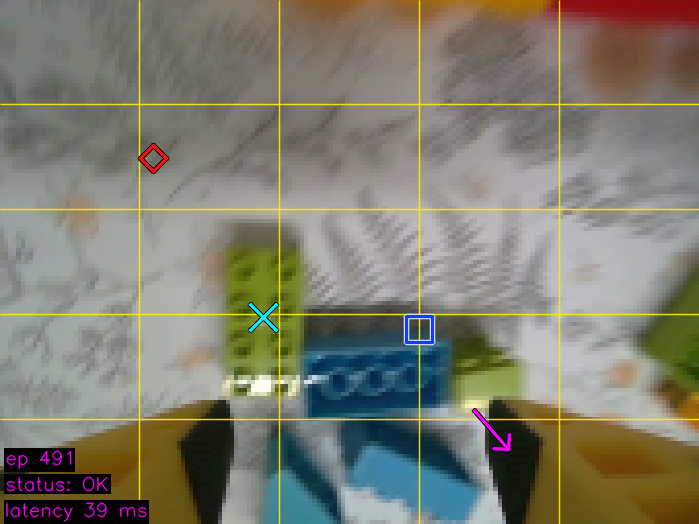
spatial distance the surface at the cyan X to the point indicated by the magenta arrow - 0.114 m
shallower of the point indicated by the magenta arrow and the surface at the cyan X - the point indicated by the magenta arrow
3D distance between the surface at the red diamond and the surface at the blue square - 0.139 m
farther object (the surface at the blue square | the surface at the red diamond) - the surface at the blue square
